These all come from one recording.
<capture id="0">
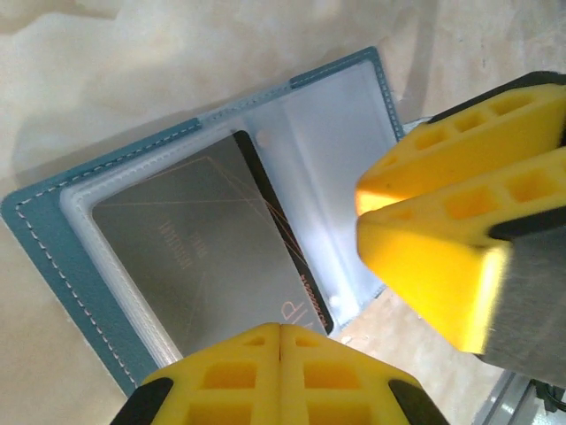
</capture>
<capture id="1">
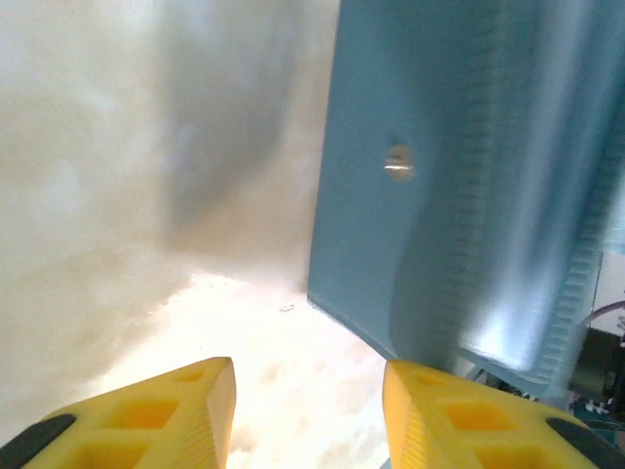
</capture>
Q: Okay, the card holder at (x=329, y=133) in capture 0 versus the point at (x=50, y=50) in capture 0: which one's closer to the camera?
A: The point at (x=50, y=50) in capture 0.
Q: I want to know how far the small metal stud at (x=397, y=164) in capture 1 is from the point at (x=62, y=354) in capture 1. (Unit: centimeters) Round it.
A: Roughly 10 cm.
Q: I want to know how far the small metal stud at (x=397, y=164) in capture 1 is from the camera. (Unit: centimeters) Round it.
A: Roughly 11 cm.
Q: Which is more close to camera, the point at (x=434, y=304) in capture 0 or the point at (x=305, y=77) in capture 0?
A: The point at (x=434, y=304) in capture 0.
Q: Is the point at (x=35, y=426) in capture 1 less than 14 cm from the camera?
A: Yes.
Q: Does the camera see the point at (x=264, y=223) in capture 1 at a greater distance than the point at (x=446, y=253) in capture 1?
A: Yes.
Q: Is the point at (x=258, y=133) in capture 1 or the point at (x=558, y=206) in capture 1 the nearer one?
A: The point at (x=558, y=206) in capture 1.
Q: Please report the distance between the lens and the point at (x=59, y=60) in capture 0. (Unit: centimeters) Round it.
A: Roughly 9 cm.
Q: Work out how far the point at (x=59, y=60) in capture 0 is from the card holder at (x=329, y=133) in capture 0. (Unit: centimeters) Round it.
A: Roughly 10 cm.
